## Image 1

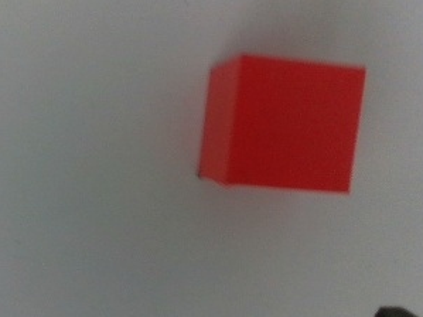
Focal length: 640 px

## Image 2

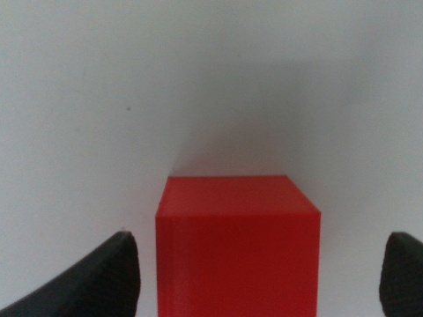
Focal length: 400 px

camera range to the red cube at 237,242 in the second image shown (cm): 12.0
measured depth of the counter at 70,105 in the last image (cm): 15.9
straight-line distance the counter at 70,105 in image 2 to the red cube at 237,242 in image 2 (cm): 8.6
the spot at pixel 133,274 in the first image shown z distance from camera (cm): 28.4
